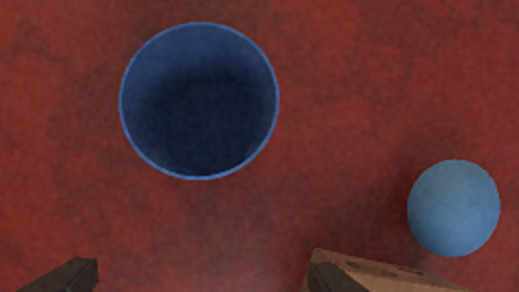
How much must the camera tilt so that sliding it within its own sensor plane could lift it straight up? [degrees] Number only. 83
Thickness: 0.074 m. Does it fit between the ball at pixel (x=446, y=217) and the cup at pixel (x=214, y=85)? yes
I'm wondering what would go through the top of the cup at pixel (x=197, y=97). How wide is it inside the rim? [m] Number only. 0.066
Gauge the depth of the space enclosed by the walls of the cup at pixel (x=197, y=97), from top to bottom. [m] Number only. 0.092
